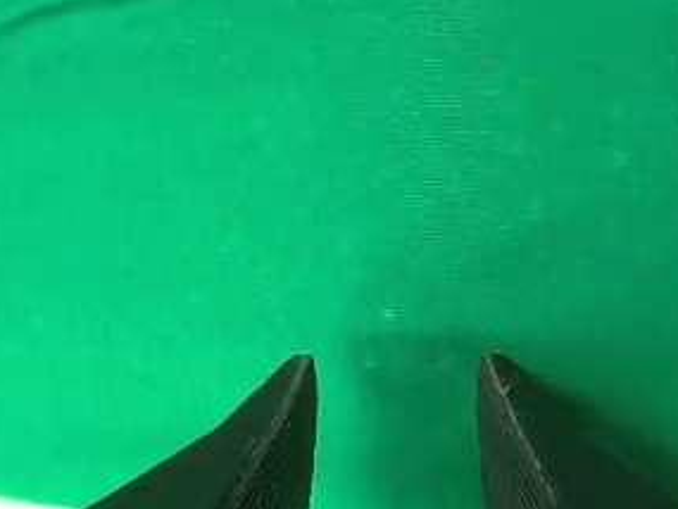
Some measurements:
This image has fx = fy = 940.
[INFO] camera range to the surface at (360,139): 6 inches
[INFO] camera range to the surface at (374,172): 6 inches
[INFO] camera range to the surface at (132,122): 7 inches
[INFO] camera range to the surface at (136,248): 8 inches
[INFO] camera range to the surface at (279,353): 7 inches
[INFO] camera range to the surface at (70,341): 8 inches
